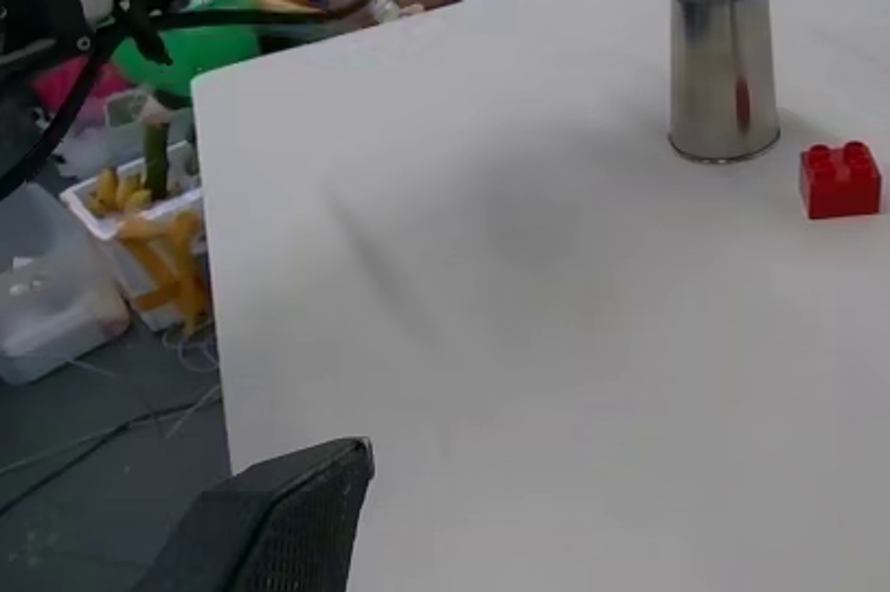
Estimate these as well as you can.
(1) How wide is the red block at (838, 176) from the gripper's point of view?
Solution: My estimate is 3.2cm.
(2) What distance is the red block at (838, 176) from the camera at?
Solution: The camera is 36.7cm from the red block at (838, 176).
